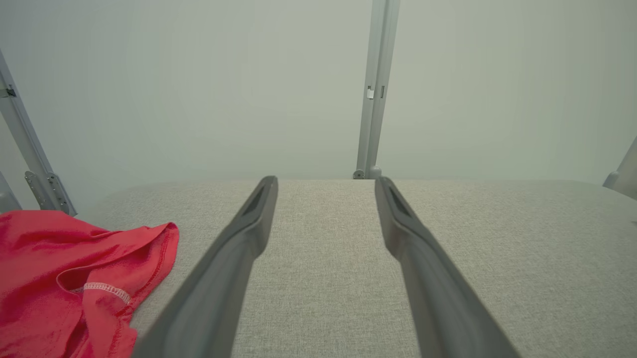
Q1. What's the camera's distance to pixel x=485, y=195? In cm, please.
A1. 44cm

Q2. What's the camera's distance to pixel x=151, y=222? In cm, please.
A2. 34cm

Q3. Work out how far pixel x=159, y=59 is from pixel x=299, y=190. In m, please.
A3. 0.53m

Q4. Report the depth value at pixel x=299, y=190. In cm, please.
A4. 43cm

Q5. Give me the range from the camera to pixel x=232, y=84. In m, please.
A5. 0.66m

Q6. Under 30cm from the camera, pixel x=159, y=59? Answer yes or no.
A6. no

